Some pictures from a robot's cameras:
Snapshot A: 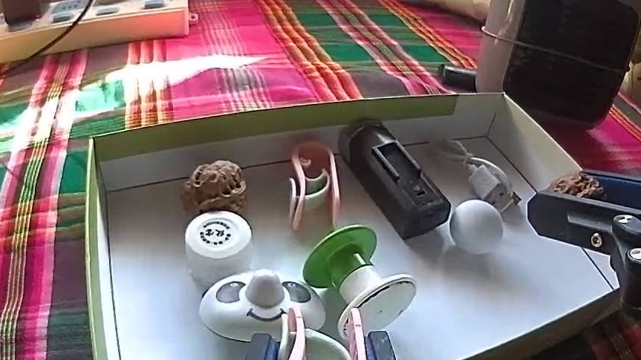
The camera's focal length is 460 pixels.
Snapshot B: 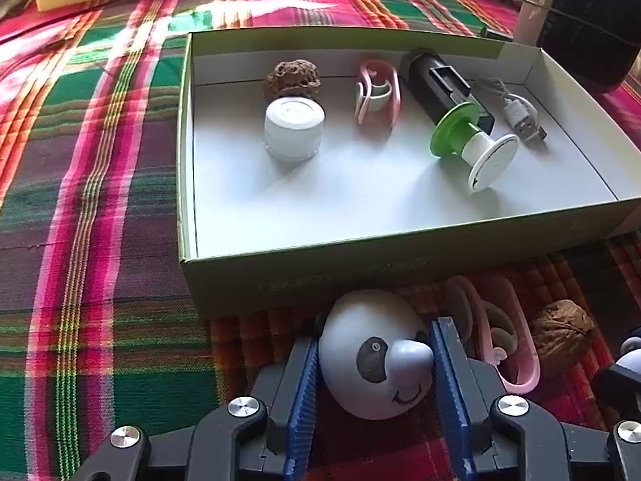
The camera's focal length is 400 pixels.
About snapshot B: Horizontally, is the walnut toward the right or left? right
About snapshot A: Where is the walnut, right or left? left
